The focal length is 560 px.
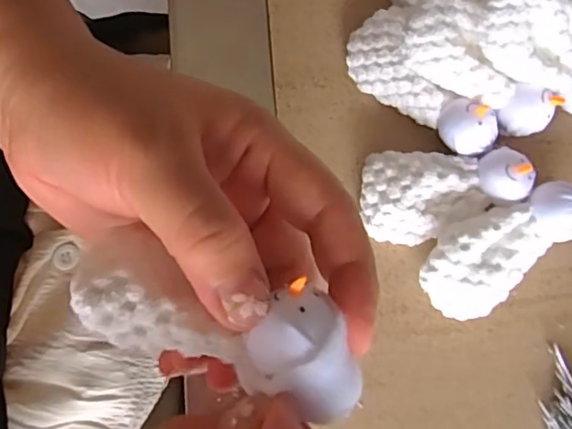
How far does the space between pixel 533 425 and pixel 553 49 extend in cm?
16.5

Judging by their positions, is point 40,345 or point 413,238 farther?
point 40,345

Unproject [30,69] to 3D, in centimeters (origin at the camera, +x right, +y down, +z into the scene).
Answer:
(-7.8, -4.5, 17.0)

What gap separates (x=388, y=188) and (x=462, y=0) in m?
0.09

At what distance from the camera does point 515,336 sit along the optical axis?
25.9 cm

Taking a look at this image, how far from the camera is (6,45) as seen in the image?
177 millimetres

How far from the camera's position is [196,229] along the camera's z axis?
144 millimetres

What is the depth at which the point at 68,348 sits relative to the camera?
0.951ft

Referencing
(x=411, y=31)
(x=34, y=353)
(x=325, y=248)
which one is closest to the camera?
(x=325, y=248)

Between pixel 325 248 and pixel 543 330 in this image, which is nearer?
pixel 325 248

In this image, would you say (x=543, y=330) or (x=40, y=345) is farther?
(x=40, y=345)

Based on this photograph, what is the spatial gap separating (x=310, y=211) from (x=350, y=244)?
0.051ft

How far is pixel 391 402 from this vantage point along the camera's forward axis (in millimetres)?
260

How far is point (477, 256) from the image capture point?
0.24m

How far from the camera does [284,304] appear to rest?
0.15 metres

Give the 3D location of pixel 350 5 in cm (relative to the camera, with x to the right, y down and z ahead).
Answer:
(3.3, -10.7, 27.1)

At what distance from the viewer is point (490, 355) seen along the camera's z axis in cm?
25.9

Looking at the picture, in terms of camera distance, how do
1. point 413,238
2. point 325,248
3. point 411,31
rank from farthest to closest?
1. point 413,238
2. point 411,31
3. point 325,248

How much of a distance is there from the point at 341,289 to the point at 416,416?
0.13 m

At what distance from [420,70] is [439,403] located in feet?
0.48

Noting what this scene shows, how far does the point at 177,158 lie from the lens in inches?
5.99

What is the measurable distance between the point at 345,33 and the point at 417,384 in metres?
0.17

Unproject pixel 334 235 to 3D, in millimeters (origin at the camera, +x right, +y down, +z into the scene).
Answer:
(15, 5, 165)
